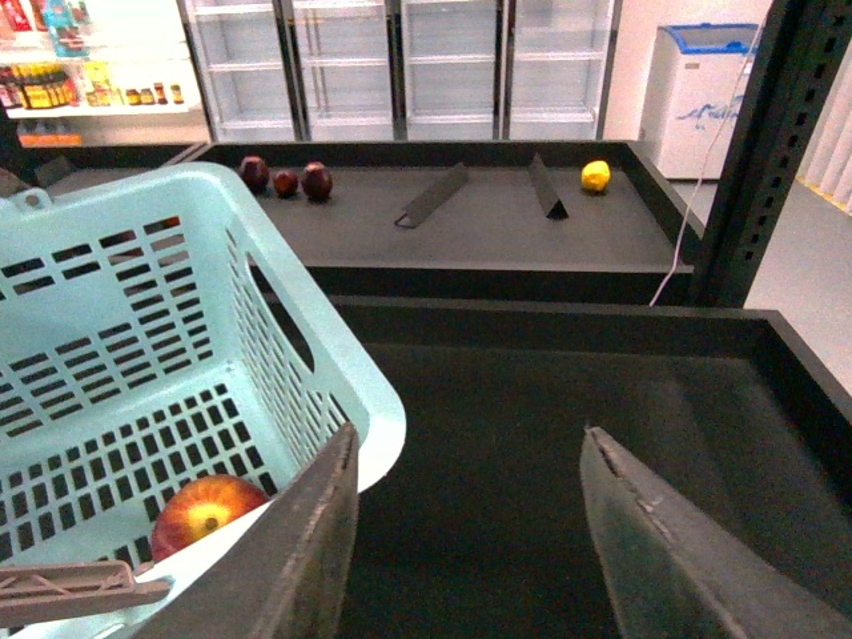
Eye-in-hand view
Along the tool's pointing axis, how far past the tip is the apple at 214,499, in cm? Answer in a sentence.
For the fingertips to be even with the apple at 214,499, the arm must advance 15.9cm.

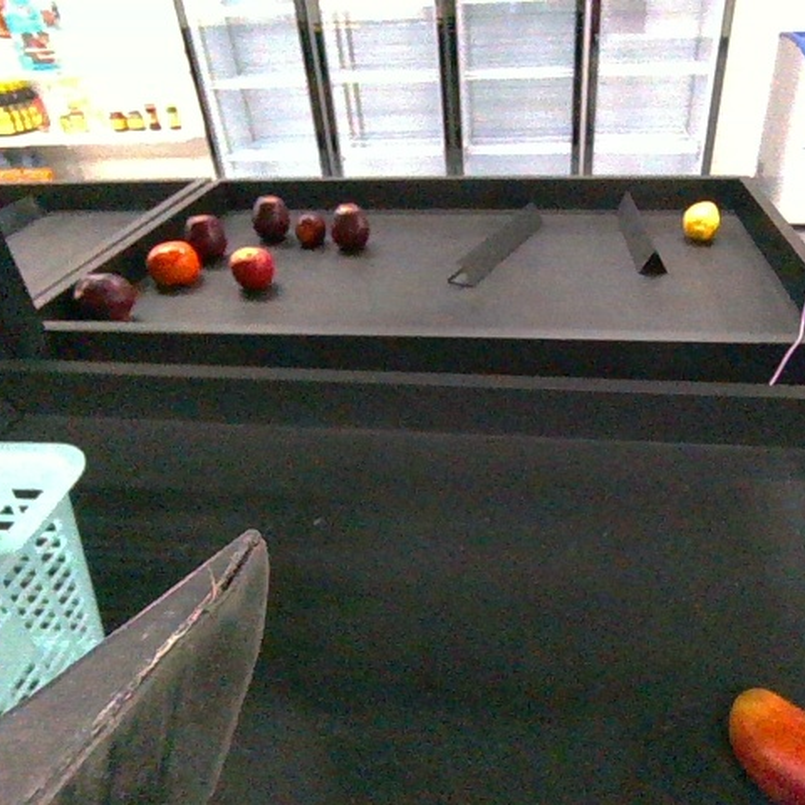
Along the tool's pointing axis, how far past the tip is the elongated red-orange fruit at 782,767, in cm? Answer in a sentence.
For the fingertips to be even with the elongated red-orange fruit at 782,767, the arm must advance 18.0cm.

